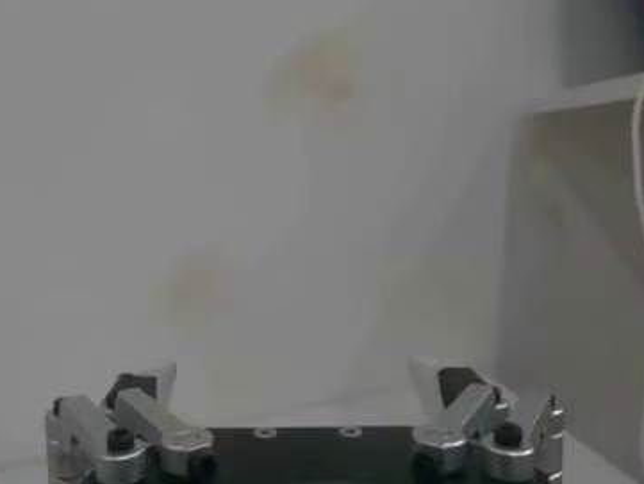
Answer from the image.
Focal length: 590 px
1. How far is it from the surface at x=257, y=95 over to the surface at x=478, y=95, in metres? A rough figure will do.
Approx. 0.21 m
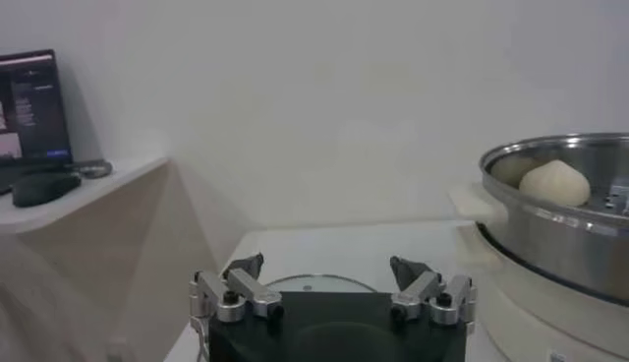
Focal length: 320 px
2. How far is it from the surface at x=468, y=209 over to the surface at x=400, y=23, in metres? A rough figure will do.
Approx. 0.43 m
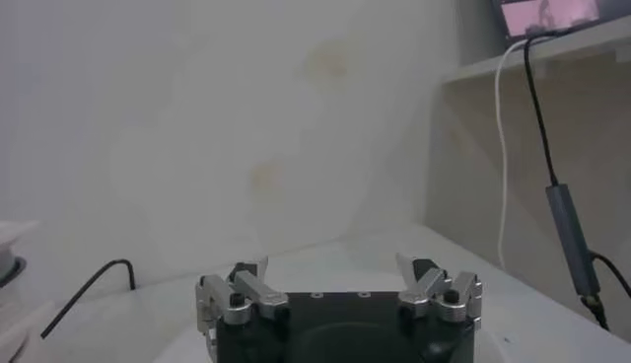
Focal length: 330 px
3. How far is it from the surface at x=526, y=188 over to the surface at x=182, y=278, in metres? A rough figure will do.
Approx. 0.66 m
